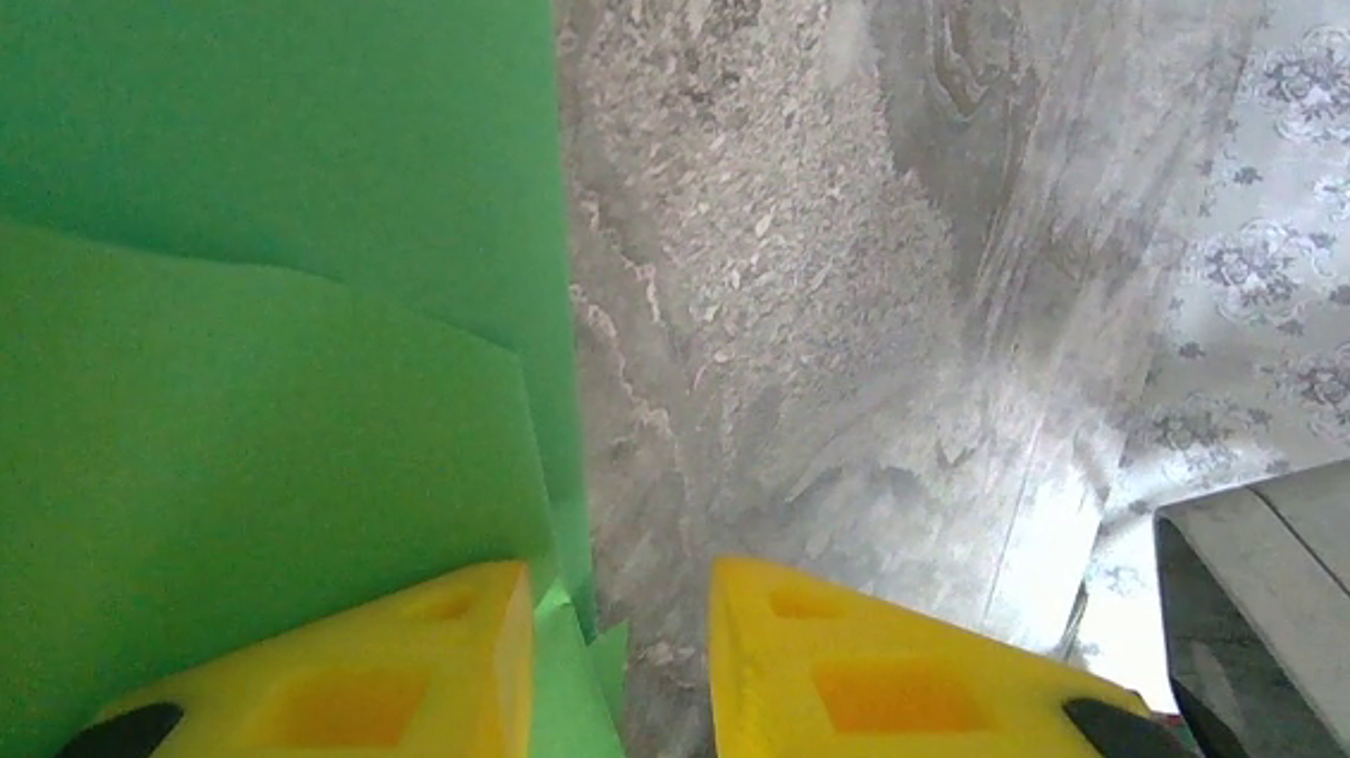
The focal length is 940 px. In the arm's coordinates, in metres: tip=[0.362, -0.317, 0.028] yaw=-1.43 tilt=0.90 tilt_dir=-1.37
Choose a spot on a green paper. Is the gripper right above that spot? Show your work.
Green paper: pixel (120, 466)
Going straight down, the gripper lands at: (534, 564)
Offset right in the image: about -0.038 m
Offset up in the image: about 0.034 m
Image right, in the arm's axes = (cos(yaw), sin(yaw)) = (cos(-1.43), sin(-1.43)) = (0.140, -0.990)
Image up, in the arm's axes = (-sin(yaw), cos(yaw)) = (0.990, 0.140)
Move = offset right * image right + offset up * image up = -0.038 * (0.140, -0.990) + 0.034 * (0.990, 0.140) = (0.028, 0.042) m
Target = tip + move = (0.362, -0.317) + (0.028, 0.042) = (0.390, -0.275) m
Distance to move = sqrt(0.028^2 + 0.042^2) = 0.050 m
Lined up (within 0.02 m)? 0.050 >= 0.02, so no
